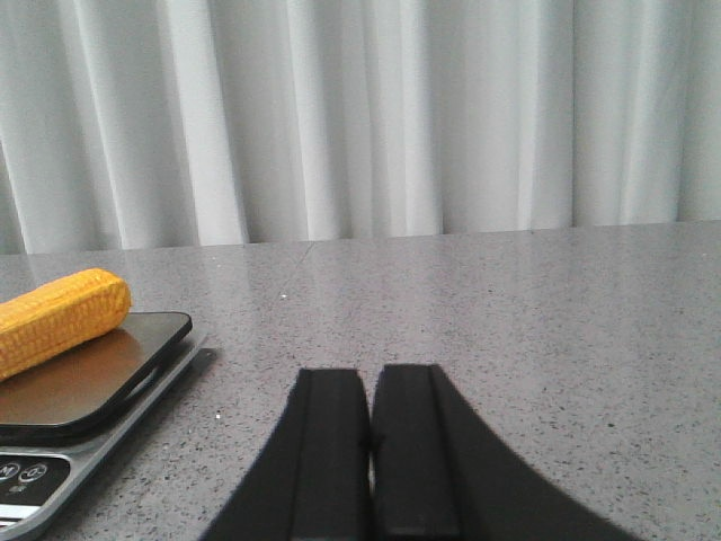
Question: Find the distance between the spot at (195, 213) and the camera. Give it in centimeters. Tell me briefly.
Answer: 76.5 centimetres or so.

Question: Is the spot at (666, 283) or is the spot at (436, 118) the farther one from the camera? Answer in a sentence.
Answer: The spot at (436, 118) is farther.

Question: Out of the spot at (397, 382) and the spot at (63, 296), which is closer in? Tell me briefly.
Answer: Closer: the spot at (397, 382)

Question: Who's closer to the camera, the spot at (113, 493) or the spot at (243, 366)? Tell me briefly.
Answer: The spot at (113, 493), I think.

